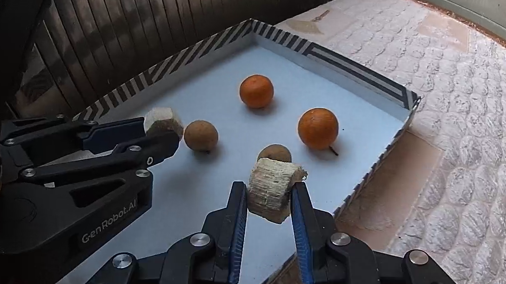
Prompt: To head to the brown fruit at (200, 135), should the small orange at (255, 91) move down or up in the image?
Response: down

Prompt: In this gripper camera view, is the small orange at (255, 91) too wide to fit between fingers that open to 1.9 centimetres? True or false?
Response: true

